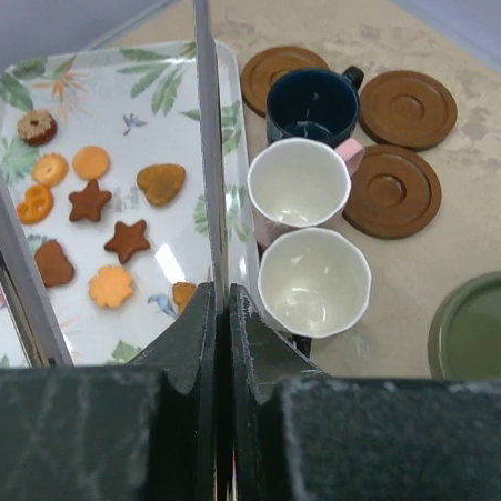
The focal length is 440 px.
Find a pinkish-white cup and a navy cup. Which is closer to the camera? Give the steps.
Pinkish-white cup: pixel (298, 184), depth ≈ 38.1 cm
Navy cup: pixel (312, 107), depth ≈ 46.1 cm
Compare the depths: 38.1 < 46.1
Closer: pinkish-white cup
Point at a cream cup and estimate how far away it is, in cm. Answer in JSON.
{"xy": [314, 282], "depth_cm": 34.6}
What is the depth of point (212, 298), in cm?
12.7
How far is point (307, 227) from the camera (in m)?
0.335
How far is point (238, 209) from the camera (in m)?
0.463
